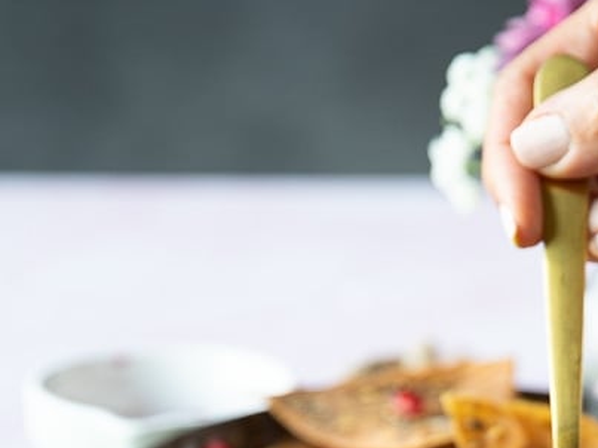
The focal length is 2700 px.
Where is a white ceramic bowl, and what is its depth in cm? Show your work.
Pixel: (137, 407)
Edge pixels: (30, 439), (285, 365)
Apparent size = sqrt((285 - 30)^2 + (439 - 365)^2) = 266 px
Physical size: about 10.6 cm
Depth = focal length * physical size / apparent size = 2700 * 10.6 / 266 = 107.6 cm
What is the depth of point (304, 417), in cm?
98.4
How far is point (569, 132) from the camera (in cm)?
84.5
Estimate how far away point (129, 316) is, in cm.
140.0
